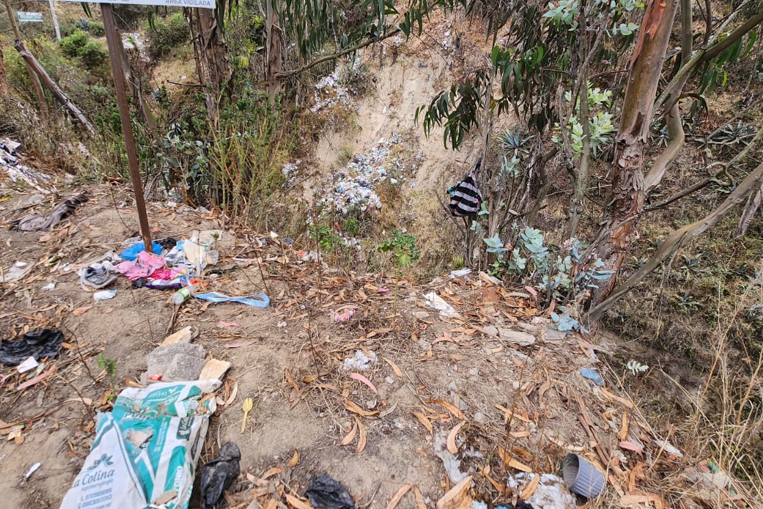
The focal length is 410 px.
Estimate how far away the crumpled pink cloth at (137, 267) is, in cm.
245.3
